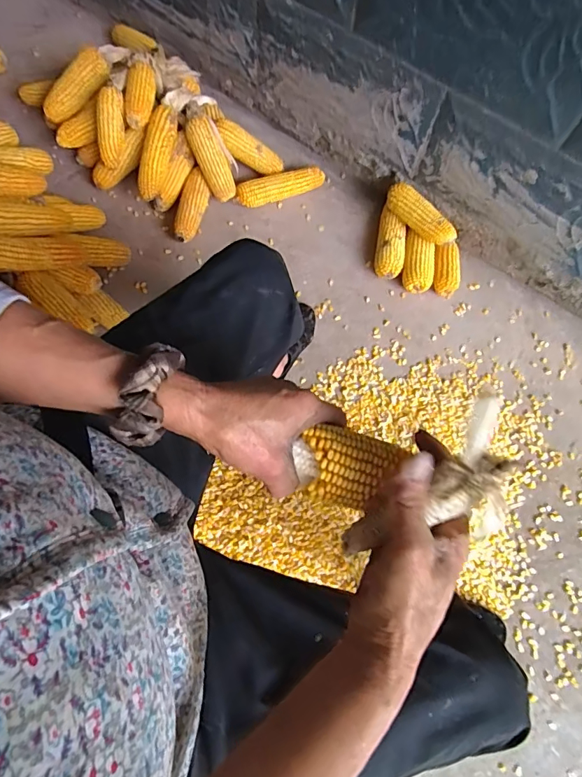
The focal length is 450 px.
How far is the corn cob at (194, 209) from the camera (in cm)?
99.7
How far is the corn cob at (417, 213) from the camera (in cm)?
95.0
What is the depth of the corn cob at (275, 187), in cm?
103.5
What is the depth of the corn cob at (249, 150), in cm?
101.4
